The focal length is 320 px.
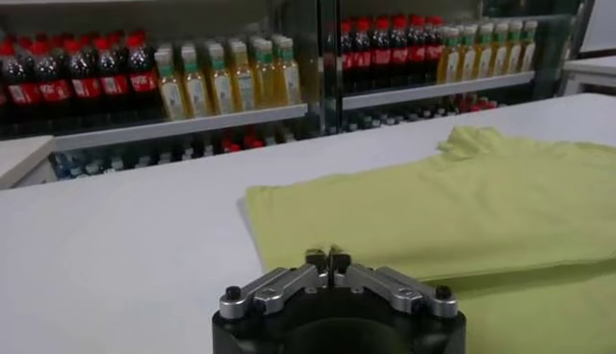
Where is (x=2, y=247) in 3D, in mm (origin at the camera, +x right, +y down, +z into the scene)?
(-311, 70, 317)

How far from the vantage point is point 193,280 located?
0.880 feet

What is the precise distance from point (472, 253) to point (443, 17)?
4.875ft

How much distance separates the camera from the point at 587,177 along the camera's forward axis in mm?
380

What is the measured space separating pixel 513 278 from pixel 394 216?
0.12 metres

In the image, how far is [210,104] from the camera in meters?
0.96

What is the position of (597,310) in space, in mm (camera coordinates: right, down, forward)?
(203, 93, 221)

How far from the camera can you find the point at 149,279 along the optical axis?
0.890ft

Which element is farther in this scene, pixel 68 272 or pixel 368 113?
pixel 368 113

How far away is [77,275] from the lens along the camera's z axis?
0.913 ft

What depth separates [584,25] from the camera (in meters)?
2.04

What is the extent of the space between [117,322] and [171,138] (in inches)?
40.25

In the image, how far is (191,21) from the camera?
1127 millimetres

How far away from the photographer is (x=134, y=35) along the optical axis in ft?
2.92

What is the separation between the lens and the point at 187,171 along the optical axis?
0.45m

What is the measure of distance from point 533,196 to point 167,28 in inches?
47.58

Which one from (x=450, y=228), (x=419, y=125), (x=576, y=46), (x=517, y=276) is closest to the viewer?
(x=517, y=276)

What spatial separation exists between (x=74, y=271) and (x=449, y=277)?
0.33 meters

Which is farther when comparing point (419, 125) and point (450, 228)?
point (419, 125)

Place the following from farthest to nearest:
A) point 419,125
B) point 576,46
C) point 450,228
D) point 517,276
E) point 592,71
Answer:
point 576,46
point 592,71
point 419,125
point 450,228
point 517,276

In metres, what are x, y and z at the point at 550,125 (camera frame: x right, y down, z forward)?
(0.422, -0.092, 0.548)

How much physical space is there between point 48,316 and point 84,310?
26mm

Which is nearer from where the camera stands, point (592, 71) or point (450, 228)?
point (450, 228)
